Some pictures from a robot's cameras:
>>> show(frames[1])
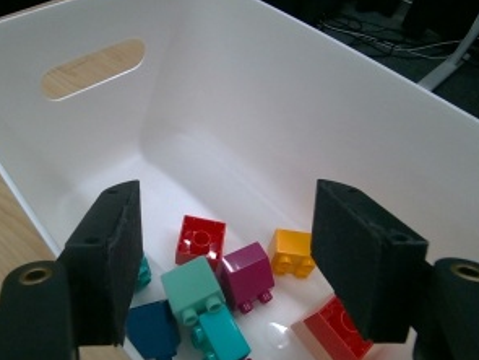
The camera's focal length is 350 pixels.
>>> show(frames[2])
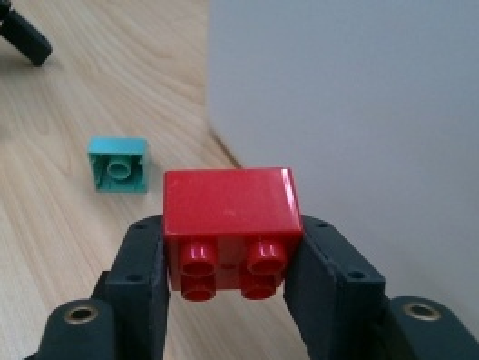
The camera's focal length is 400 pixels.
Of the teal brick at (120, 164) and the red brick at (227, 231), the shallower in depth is the red brick.
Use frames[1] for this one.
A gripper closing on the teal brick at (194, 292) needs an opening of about 30mm.
